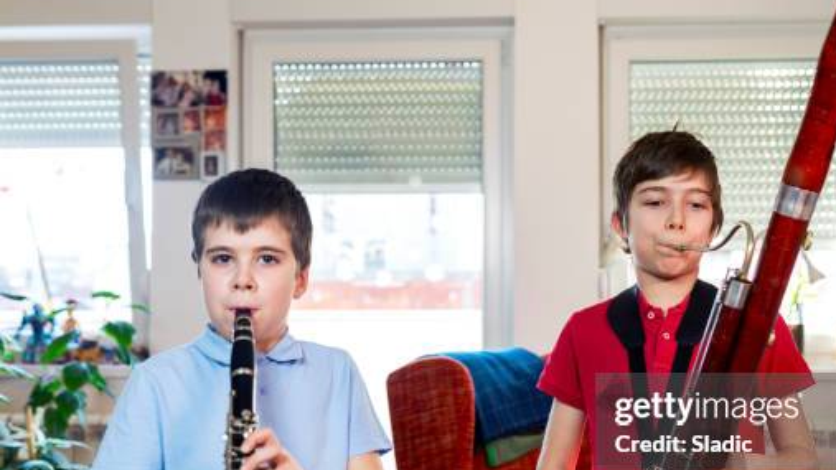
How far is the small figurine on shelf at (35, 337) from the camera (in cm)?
378.7
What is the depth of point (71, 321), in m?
3.711
